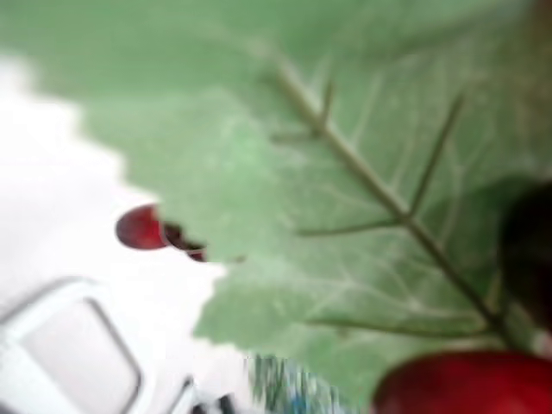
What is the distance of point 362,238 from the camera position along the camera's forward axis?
0.123 meters

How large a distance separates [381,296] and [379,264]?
0.015 meters

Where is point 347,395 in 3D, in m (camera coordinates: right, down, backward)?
(0.028, 0.088, -0.128)

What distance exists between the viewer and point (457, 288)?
4.24 inches

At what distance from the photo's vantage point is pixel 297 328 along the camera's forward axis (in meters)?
0.135

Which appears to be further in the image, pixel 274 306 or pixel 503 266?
pixel 274 306

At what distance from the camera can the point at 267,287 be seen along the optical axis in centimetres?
13.9

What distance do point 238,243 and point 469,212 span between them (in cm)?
10.8

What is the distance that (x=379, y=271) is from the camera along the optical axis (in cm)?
12.1

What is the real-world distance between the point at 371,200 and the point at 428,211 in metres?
0.024

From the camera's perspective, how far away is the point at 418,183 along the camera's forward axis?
11.5 centimetres

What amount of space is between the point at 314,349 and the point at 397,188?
8.9 cm

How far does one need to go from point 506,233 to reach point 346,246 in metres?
0.062

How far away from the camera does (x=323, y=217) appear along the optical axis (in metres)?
0.129

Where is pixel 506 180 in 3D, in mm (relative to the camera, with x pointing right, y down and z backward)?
(89, -15, -107)

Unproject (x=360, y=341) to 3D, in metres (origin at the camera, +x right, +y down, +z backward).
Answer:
(0.034, 0.060, -0.125)

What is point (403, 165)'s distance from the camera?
0.385ft

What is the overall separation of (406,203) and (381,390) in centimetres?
7.5

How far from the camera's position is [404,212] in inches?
4.59

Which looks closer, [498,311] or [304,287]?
[498,311]
